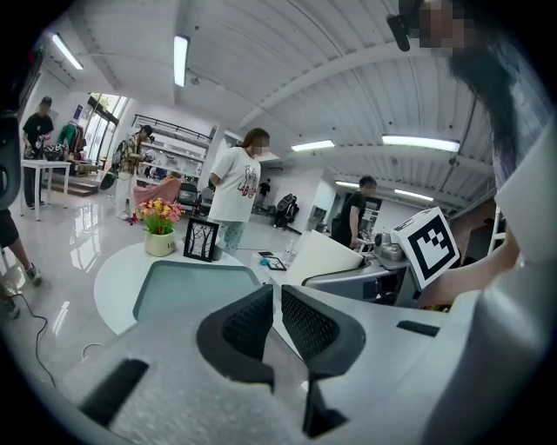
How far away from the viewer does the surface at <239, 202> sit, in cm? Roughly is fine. 110
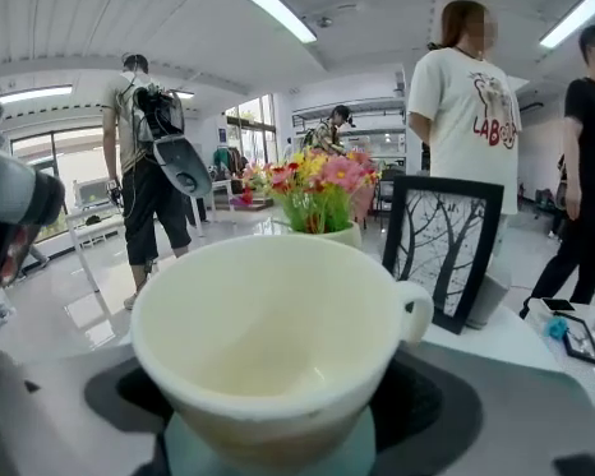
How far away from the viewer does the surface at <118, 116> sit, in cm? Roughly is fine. 72
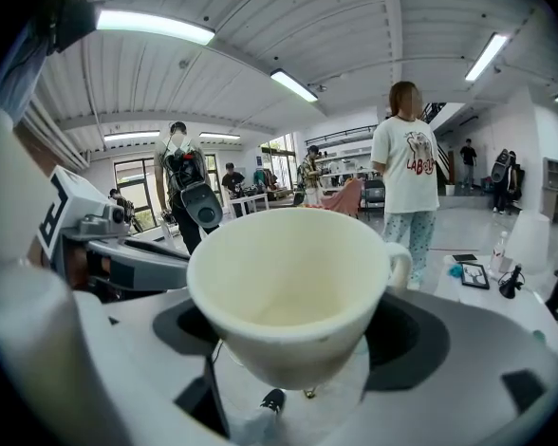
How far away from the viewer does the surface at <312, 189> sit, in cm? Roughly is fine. 258
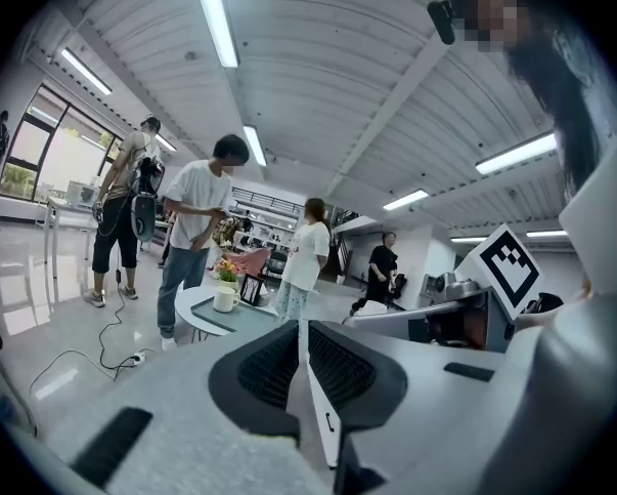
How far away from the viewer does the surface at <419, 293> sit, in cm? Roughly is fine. 380
